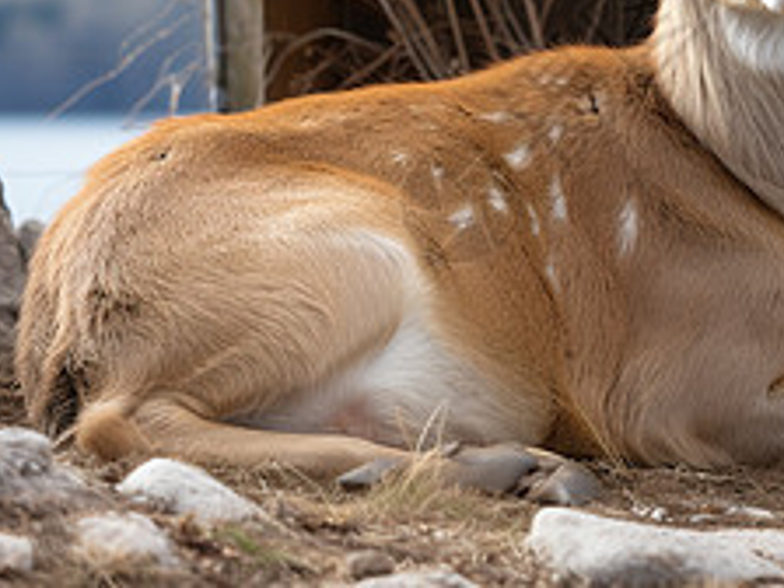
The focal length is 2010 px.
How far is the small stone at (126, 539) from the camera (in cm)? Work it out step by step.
Endpoints: (72, 547), (175, 547)
Actual span ≈ 14.3 cm
Span in the image = 175 − 72 = 103 px
Distance from the camera = focal length × actual span / span in the image = 2010 × 14.3 / 103 = 279.1 cm
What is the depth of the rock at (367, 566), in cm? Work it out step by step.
Endpoints: (346, 569), (392, 558)
Actual span ≈ 6.9 cm
Span in the image = √((392 − 346)² + (569 − 558)²) = 47 px
Distance from the camera = focal length × actual span / span in the image = 2010 × 6.9 / 47 = 295.1 cm
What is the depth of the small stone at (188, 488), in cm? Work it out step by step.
Endpoints: (129, 472), (260, 517)
Actual span ≈ 21.6 cm
Span in the image = √((260 − 129)² + (517 − 472)²) = 139 px
Distance from the camera = focal length × actual span / span in the image = 2010 × 21.6 / 139 = 312.3 cm
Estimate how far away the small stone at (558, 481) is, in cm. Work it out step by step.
Endpoints: (524, 483), (601, 483)
Actual span ≈ 14.5 cm
Span in the image = 601 − 524 = 77 px
Distance from the camera = focal length × actual span / span in the image = 2010 × 14.5 / 77 = 378.5 cm
